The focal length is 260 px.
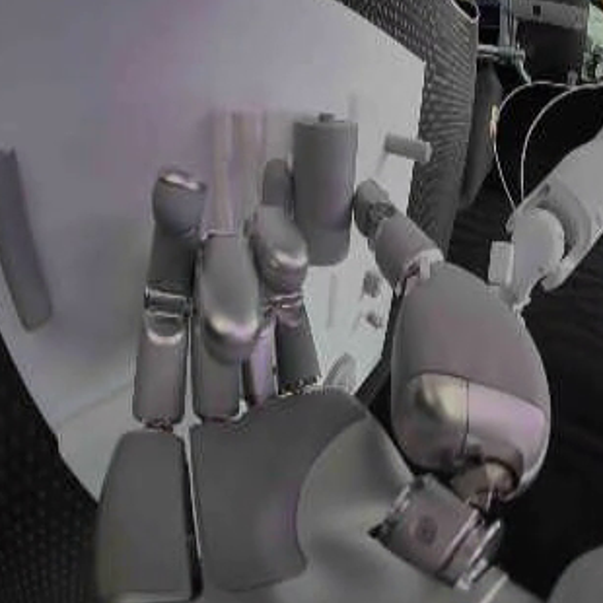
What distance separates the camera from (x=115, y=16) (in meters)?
0.059

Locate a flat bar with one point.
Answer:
(16, 238)

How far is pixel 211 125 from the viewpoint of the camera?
106 mm

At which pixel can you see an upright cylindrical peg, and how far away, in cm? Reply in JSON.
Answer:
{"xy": [323, 181], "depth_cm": 12.0}

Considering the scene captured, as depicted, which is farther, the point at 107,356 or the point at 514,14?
the point at 514,14

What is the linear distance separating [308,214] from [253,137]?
0.045 m

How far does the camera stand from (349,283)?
25.8 cm

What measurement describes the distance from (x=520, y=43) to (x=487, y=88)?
318mm

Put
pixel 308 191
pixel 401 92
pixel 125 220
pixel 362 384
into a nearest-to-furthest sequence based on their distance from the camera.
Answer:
pixel 125 220 → pixel 308 191 → pixel 401 92 → pixel 362 384

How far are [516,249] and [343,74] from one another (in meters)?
0.295

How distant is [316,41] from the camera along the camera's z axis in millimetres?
126

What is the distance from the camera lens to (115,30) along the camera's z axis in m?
0.061

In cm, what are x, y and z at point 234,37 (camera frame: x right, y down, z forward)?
(-3.5, -9.8, 9.5)

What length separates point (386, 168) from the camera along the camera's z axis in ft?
0.776

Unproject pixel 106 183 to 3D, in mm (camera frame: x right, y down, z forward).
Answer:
(-80, -34, 84)

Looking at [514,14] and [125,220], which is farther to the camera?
[514,14]

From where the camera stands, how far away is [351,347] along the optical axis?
1.063 feet

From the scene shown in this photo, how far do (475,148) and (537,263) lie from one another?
1225mm

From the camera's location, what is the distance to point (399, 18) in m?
0.177
